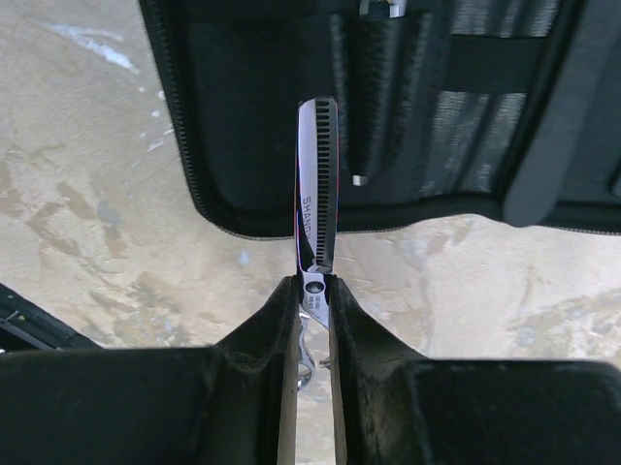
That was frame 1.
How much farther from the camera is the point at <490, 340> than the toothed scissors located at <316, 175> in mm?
137 millimetres.
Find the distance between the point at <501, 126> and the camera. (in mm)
142 millimetres.
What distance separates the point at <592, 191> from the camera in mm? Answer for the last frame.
155 millimetres.
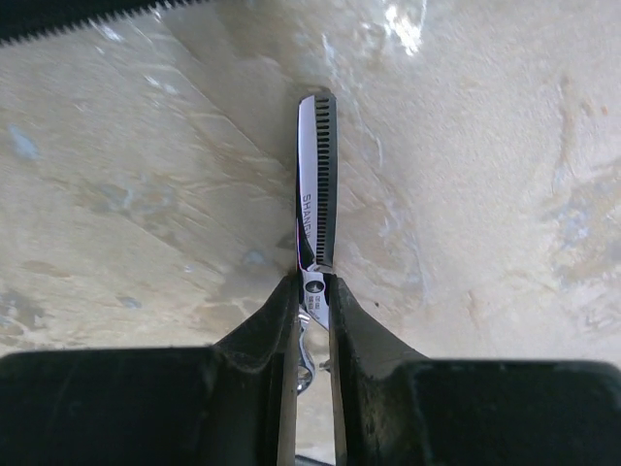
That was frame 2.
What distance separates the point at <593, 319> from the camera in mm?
210 millimetres.
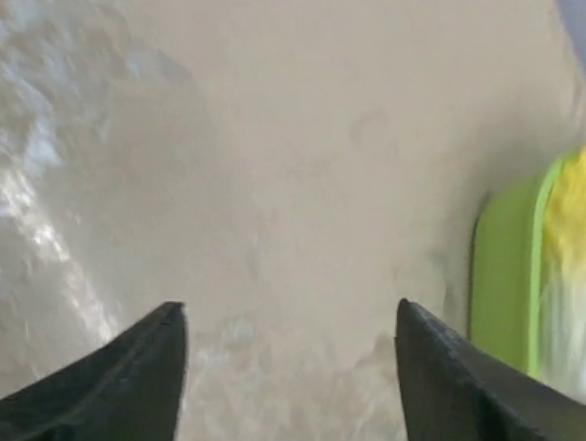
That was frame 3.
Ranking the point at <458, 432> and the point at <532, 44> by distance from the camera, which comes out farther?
The point at <532, 44>.
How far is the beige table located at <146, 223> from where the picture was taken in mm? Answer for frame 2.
124 millimetres.
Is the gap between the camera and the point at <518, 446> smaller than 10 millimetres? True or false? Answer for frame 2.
False.
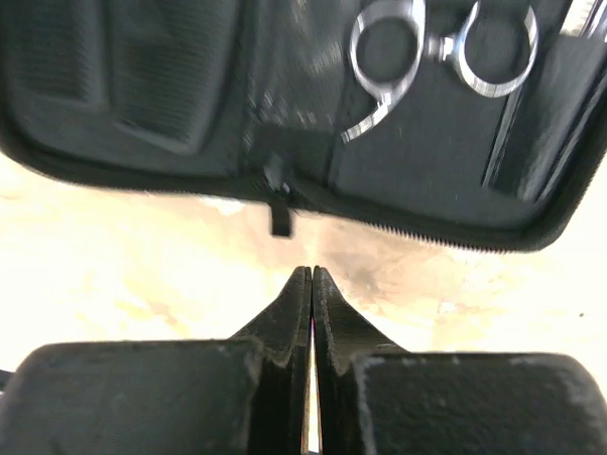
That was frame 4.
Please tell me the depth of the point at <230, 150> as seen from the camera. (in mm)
142 millimetres.
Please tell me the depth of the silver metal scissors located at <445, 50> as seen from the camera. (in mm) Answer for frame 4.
119 millimetres.
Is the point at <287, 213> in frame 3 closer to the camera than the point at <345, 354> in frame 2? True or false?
False.
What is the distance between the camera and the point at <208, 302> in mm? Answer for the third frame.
377 millimetres.
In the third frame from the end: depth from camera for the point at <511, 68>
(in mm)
105 millimetres.
